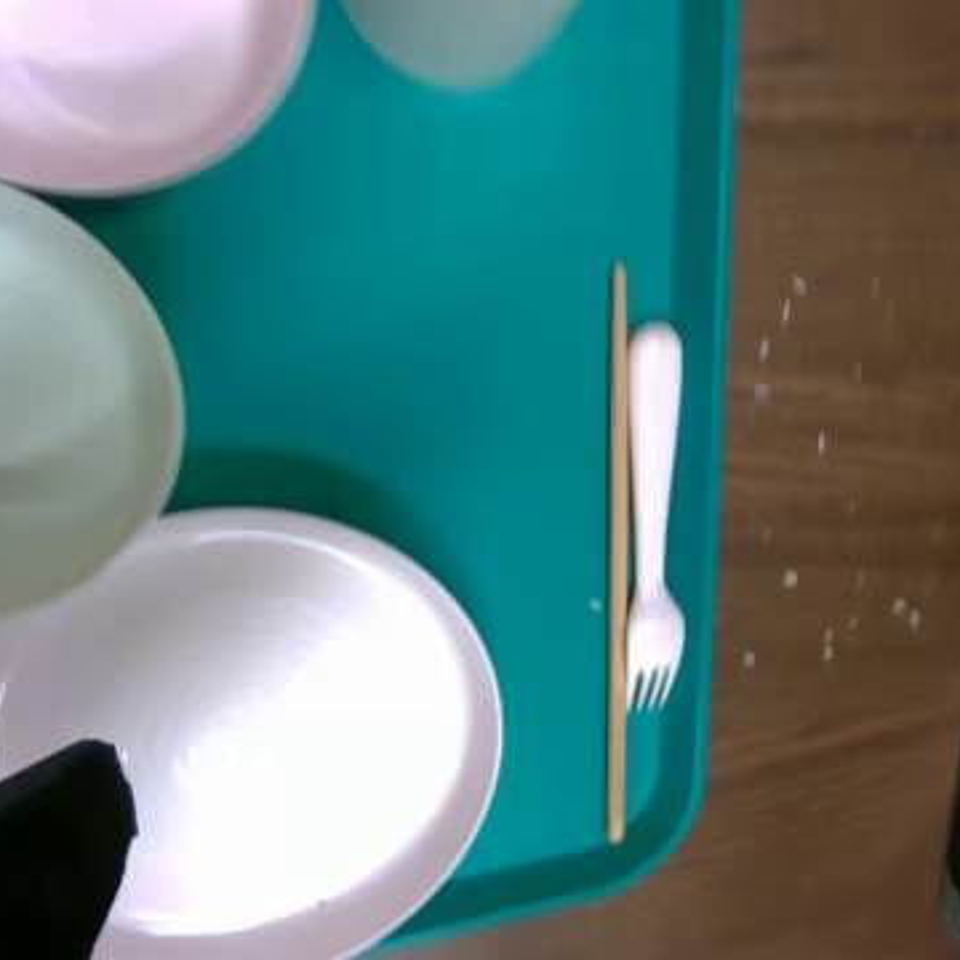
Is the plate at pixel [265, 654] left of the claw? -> yes
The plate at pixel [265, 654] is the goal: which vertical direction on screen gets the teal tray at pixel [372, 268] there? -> down
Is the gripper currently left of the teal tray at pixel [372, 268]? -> no
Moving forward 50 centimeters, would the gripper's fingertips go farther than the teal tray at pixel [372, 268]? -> yes
